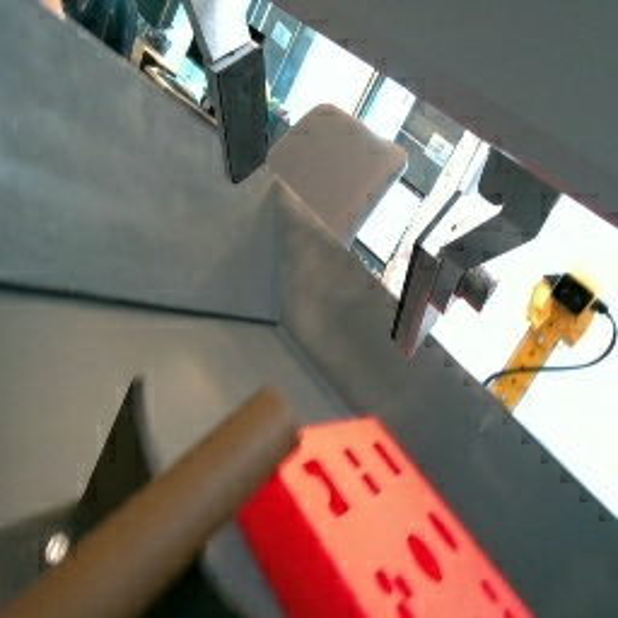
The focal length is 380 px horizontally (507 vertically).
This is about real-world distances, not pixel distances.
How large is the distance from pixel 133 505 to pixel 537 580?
0.507 meters

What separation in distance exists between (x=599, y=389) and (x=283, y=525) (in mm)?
2761

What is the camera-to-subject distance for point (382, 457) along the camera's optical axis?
1.385ft

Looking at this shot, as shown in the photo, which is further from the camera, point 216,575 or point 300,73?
point 300,73

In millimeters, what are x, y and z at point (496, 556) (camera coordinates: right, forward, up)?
(249, 479, -239)

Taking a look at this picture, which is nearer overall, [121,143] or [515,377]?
[121,143]

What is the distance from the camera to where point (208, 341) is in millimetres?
453

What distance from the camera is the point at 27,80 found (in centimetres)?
33.2

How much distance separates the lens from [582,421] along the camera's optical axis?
2306 millimetres

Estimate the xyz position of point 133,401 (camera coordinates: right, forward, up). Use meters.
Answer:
(-0.089, 0.198, -0.037)

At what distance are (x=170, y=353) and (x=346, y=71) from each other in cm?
437.4

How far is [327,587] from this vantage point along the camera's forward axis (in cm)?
24.2

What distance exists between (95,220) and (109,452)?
23.0 cm

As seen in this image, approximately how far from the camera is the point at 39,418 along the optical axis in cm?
24.2

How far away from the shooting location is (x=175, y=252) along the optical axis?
45.5cm

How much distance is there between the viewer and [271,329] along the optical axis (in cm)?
61.2

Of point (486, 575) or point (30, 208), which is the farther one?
point (486, 575)
